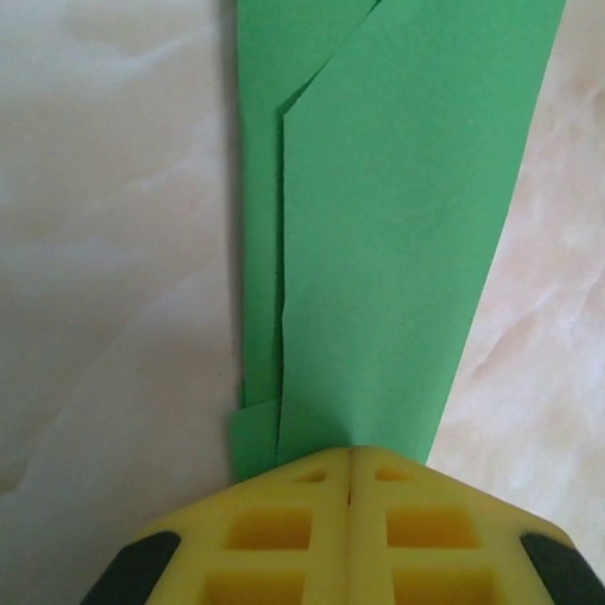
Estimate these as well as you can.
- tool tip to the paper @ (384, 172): 51 millimeters
